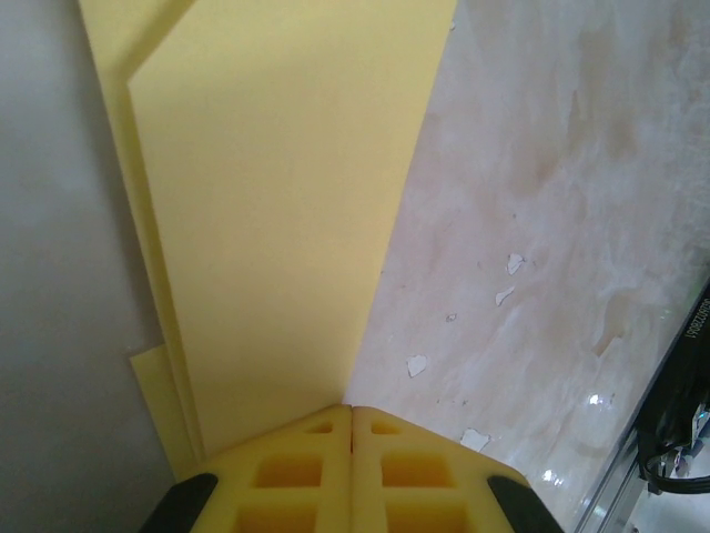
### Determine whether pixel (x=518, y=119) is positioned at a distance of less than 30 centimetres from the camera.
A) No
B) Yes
B)

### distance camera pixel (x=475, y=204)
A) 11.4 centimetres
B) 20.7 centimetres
A)

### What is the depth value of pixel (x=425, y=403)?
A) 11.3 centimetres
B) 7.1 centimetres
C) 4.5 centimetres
A)

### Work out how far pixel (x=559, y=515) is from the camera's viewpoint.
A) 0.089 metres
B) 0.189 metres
B)

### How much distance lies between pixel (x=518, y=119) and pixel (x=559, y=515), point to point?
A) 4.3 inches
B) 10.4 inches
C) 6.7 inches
C)

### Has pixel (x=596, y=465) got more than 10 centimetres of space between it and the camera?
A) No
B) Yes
B)

